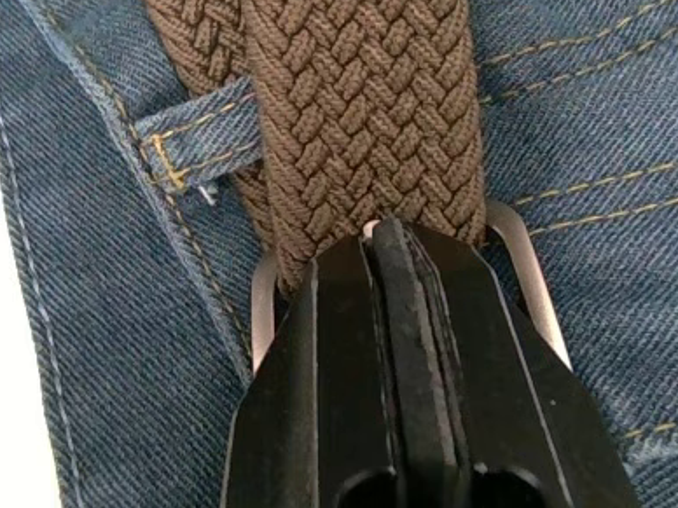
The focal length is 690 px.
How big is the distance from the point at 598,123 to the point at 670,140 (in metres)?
0.011

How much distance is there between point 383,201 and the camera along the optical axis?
94 millimetres

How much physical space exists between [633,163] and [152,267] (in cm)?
7.7

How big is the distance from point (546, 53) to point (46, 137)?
0.089 metres

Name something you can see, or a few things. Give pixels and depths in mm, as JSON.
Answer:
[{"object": "buckle", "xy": [519, 262], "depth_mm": 97}]

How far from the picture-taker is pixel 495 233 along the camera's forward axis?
0.100 meters

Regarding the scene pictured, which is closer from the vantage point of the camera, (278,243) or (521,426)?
(521,426)

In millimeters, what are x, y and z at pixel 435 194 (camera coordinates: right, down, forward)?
(13, -8, 95)

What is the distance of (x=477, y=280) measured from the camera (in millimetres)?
77

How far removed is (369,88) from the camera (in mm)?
92

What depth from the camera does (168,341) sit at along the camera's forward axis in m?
0.108

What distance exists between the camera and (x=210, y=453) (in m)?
0.102

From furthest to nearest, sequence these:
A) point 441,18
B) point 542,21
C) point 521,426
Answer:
1. point 542,21
2. point 441,18
3. point 521,426

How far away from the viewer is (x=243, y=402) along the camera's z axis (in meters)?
0.067

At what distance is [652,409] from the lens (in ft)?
0.309

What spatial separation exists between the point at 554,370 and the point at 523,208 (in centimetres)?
4.6

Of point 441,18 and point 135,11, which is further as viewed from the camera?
point 135,11

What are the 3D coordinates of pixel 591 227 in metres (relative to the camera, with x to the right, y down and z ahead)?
(0.038, -0.004, 0.105)
